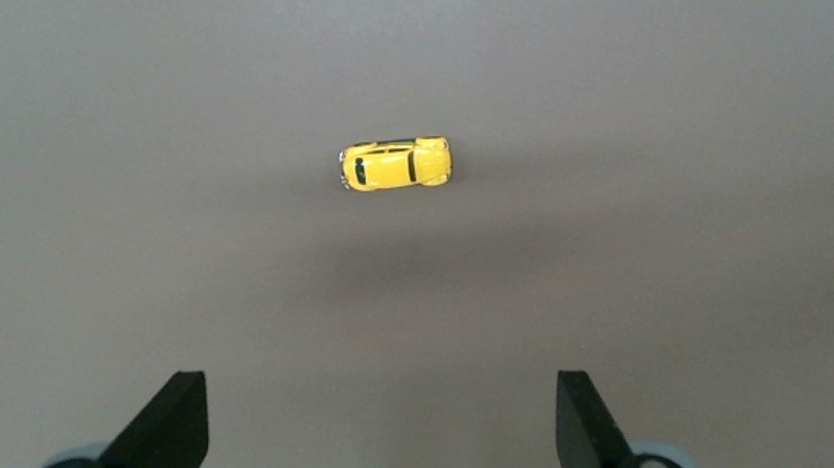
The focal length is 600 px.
How far does the hand have to reach forward to get level with the yellow beetle car, in mm? Answer: 407
Sighting down the gripper, is the yellow beetle car within 40 millimeters of that line? Answer: yes
